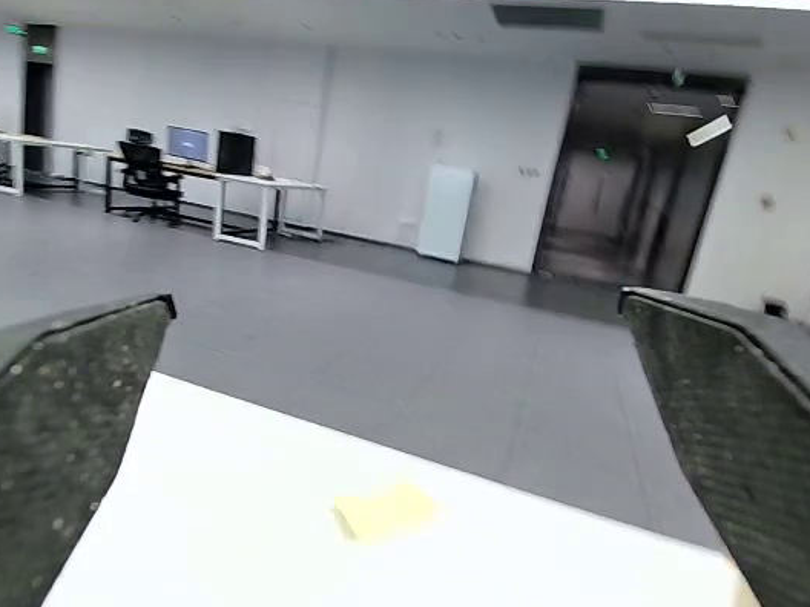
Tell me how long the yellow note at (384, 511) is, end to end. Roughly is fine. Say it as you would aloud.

ninety-two millimetres

